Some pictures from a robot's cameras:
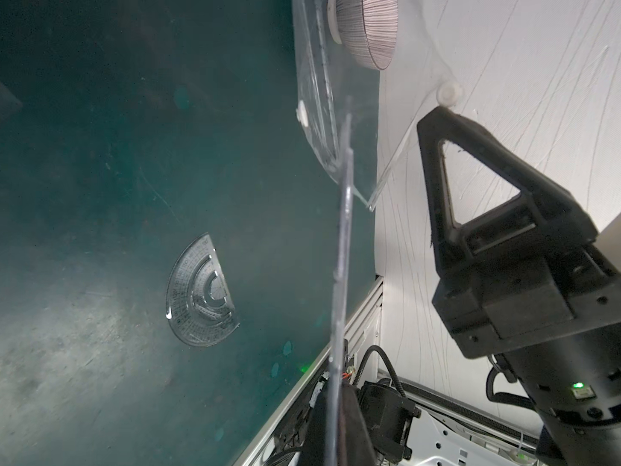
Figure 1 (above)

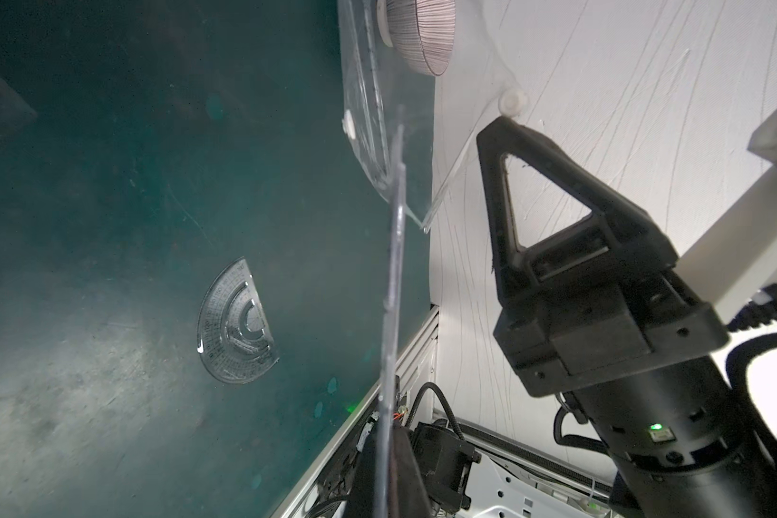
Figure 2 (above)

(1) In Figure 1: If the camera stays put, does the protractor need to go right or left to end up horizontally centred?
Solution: right
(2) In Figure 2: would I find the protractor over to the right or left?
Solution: left
